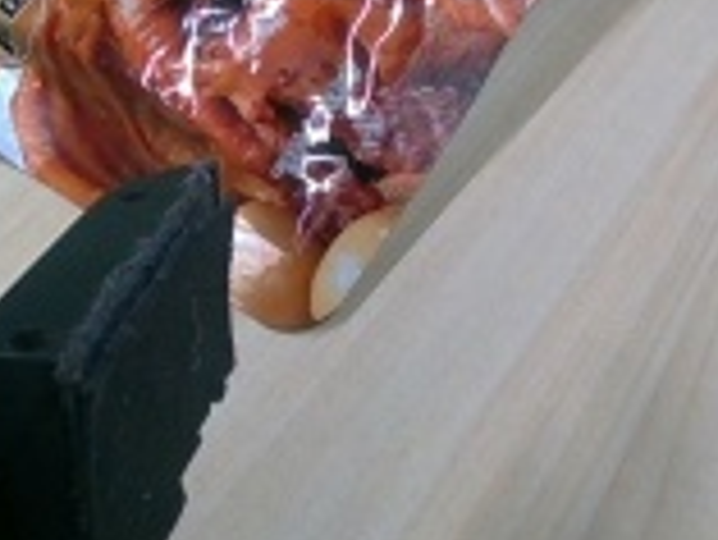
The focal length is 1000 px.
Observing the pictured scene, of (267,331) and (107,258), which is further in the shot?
(267,331)

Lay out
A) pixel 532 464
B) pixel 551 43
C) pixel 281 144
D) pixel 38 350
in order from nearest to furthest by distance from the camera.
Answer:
1. pixel 38 350
2. pixel 532 464
3. pixel 281 144
4. pixel 551 43

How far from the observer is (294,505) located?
0.16m

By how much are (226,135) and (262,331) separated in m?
0.04

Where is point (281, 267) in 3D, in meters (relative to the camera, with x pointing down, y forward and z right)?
(-0.001, 0.176, -0.013)

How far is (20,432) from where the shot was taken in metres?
0.07

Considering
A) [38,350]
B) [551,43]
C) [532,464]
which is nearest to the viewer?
[38,350]

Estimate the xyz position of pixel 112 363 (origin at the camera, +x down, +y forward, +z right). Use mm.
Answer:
(6, 71, -17)

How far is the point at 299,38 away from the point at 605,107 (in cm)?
6.2

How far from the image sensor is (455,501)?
0.16 meters

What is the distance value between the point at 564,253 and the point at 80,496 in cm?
12.2

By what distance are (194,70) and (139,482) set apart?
120mm

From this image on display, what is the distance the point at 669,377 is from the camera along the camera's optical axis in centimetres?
16.4

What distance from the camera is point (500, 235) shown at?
0.591 ft

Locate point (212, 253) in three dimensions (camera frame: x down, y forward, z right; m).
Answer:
(-0.002, 0.095, -0.013)

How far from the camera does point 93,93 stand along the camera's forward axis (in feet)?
0.62

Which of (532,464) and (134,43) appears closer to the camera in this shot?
(532,464)

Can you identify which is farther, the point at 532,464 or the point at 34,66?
the point at 34,66

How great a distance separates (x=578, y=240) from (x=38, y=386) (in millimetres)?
127

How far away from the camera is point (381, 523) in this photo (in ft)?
0.51

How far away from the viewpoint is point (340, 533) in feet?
0.51

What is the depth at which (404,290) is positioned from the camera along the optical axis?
17.6 cm
